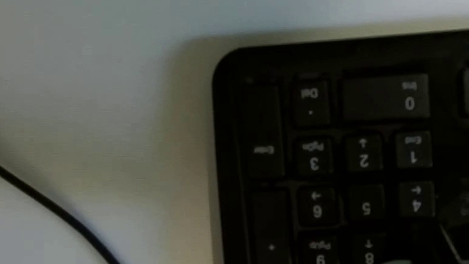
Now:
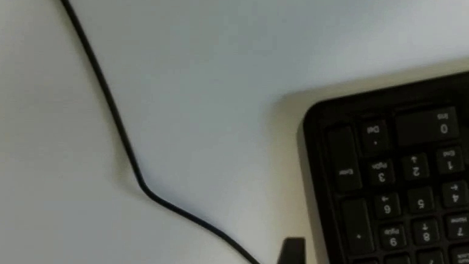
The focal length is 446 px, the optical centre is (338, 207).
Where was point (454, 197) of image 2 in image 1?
[415, 204]
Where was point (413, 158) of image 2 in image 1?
[362, 141]
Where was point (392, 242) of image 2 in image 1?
[319, 261]
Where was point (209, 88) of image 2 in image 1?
[91, 14]
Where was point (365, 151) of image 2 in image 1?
[295, 123]
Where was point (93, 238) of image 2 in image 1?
out of view
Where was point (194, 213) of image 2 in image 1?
[47, 192]
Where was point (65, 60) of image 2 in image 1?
out of view
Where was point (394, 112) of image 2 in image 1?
[342, 73]
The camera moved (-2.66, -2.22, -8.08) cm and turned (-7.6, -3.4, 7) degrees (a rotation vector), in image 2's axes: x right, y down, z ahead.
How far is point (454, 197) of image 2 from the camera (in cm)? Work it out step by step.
In image 1: (415, 204)
Lens distortion: small
Corrected for the turn = (415, 204) rotated by (7.6, 3.4, -7) degrees = (439, 133)
Parallax in y = 133 − 197 = -64 px
Pixels from centre = 133 − 207 = -74 px
Depth = (focal length × move down − pixels from centre × move ahead) / parallax = (446 × (-2.22) − (-74) × (-8.08)) / (-64) = (-990.12 − 597.92) / (-64) = -1588.04 / (-64) = 24.8 cm
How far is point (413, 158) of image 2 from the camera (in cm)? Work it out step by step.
In image 1: (362, 141)
Lens distortion: small
Corrected for the turn = (362, 141) rotated by (7.6, 3.4, -7) degrees = (378, 74)
Parallax in y = 74 − 158 = -84 px
Pixels from centre = 74 − 207 = -133 px
Depth = (focal length × move down − pixels from centre × move ahead) / parallax = (446 × (-2.22) − (-133) × (-8.08)) / (-84) = (-990.12 − 1074.64) / (-84) = -2064.76 / (-84) = 24.6 cm
